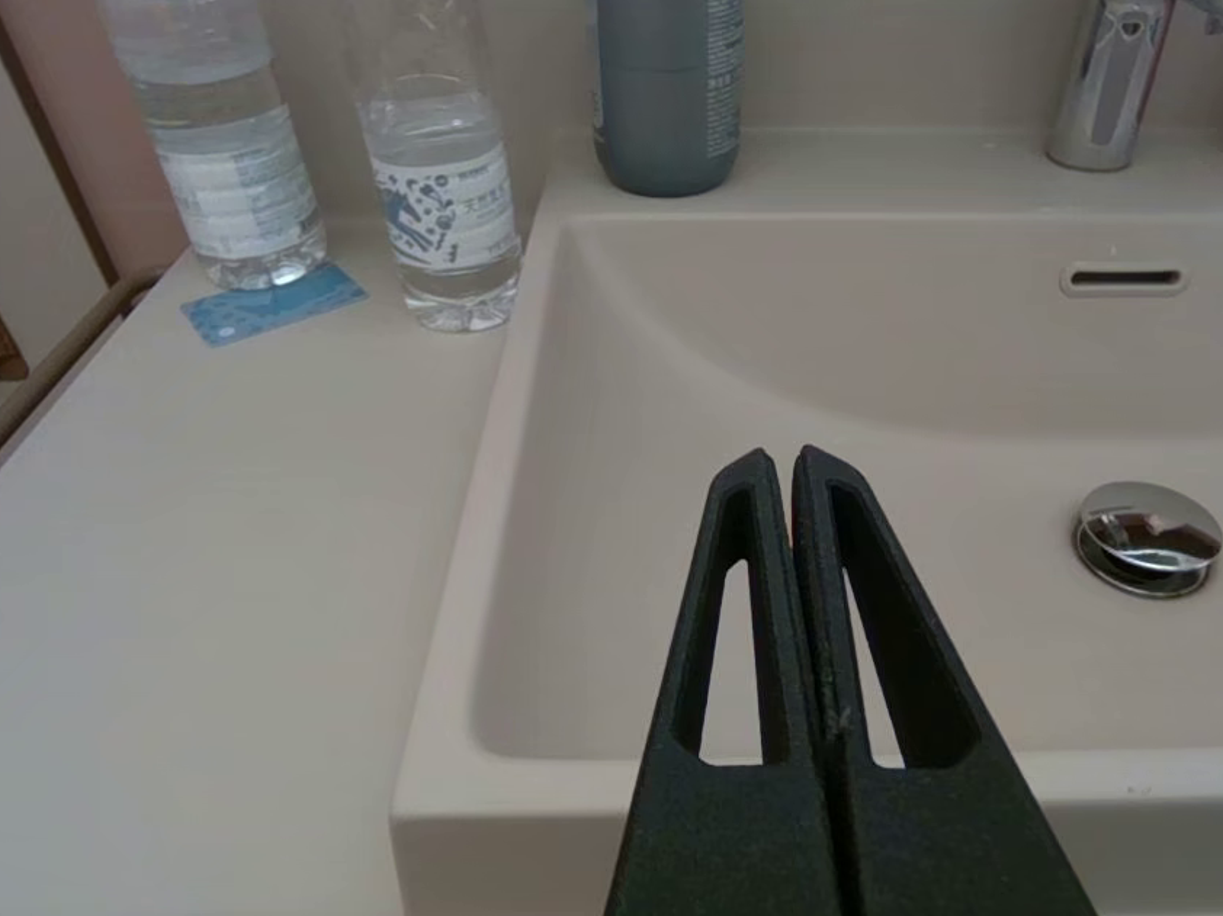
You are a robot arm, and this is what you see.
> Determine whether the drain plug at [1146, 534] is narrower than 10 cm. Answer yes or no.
yes
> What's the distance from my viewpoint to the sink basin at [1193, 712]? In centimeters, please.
38.4 cm from the camera.
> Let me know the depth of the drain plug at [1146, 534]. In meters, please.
0.448 m.
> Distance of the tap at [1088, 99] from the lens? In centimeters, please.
Approximately 47.9 cm.
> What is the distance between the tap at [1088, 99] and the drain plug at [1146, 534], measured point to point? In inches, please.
The distance is about 8.9 in.
